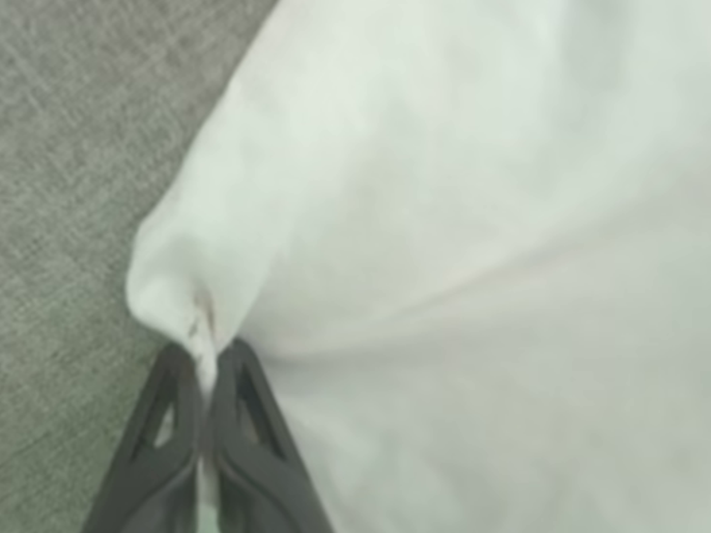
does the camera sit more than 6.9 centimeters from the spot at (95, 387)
yes

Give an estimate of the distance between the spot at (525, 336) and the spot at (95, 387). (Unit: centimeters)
I'd say 6.1 centimeters.

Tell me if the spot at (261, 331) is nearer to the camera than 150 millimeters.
yes

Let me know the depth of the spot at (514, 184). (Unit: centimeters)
It's about 9.4 centimeters away.

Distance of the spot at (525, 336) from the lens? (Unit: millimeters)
99 millimeters or so.

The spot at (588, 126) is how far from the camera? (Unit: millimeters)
I'd say 94 millimeters.

